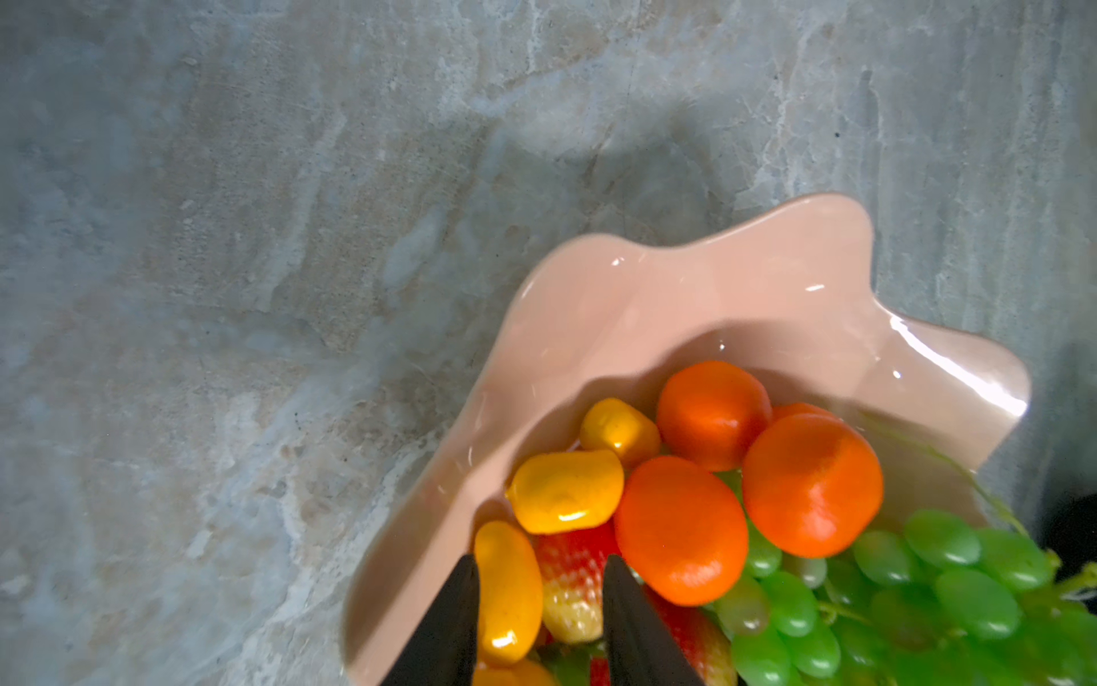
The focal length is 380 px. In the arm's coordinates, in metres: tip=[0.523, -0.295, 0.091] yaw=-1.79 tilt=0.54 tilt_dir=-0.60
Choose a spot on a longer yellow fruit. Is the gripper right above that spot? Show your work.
Longer yellow fruit: pixel (565, 489)
Spot straight below the gripper: (518, 517)
Error right in the picture ≈ 0.016 m
Error up in the picture ≈ 0.009 m
Picture right, in the arm's axes = (cos(yaw), sin(yaw)) = (cos(-1.79), sin(-1.79)) = (-0.217, -0.976)
Picture up, in the arm's axes = (-sin(yaw), cos(yaw)) = (0.976, -0.217)
Move = error right × picture right + error up × picture up = 0.016 × (-0.217, -0.976) + 0.009 × (0.976, -0.217) = (0.005, -0.018) m
New position = tip + move = (0.523, -0.295) + (0.005, -0.018) = (0.528, -0.313) m
Distance to move = √(0.005² + (-0.018)²) = 0.019 m
Lined up (within 0.02 m)? 0.019 < 0.02, so yes
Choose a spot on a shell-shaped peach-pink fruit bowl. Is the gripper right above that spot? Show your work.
Shell-shaped peach-pink fruit bowl: pixel (760, 296)
Spot straight below the gripper: (518, 517)
Error right in the picture ≈ 0.093 m
Error up in the picture ≈ 0.071 m
Picture right, in the arm's axes = (cos(yaw), sin(yaw)) = (cos(-1.79), sin(-1.79)) = (-0.217, -0.976)
Picture up, in the arm's axes = (-sin(yaw), cos(yaw)) = (0.976, -0.217)
Move = error right × picture right + error up × picture up = 0.093 × (-0.217, -0.976) + 0.071 × (0.976, -0.217) = (0.049, -0.106) m
New position = tip + move = (0.523, -0.295) + (0.049, -0.106) = (0.572, -0.401) m
Distance to move = √(0.049² + (-0.106)²) = 0.117 m
Lined up (within 0.02 m)? 0.117 ≥ 0.02, so no
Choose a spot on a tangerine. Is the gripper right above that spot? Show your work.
Tangerine: pixel (680, 522)
Spot straight below the gripper: (518, 517)
Error right in the picture ≈ 0.050 m
Error up in the picture ≈ 0.000 m
Picture right, in the arm's axes = (cos(yaw), sin(yaw)) = (cos(-1.79), sin(-1.79)) = (-0.217, -0.976)
Picture up, in the arm's axes = (-sin(yaw), cos(yaw)) = (0.976, -0.217)
Move = error right × picture right + error up × picture up = 0.050 × (-0.217, -0.976) + 0.000 × (0.976, -0.217) = (-0.011, -0.049) m
New position = tip + move = (0.523, -0.295) + (-0.011, -0.049) = (0.512, -0.344) m
Distance to move = √((-0.011)² + (-0.049)²) = 0.050 m
Lined up (within 0.02 m)? 0.050 ≥ 0.02, so no
